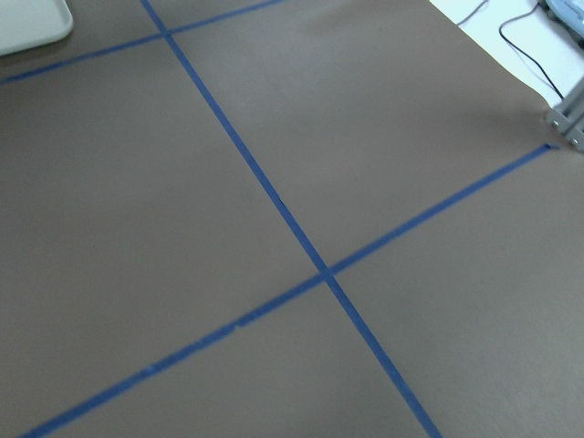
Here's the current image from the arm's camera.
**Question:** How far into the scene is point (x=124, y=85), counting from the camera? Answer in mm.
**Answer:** Somewhere near 528 millimetres.

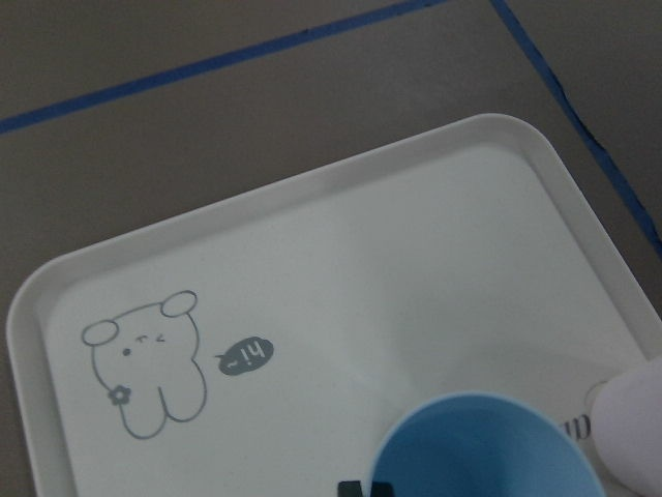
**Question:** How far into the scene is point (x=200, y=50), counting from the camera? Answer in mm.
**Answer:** Somewhere near 310 millimetres.

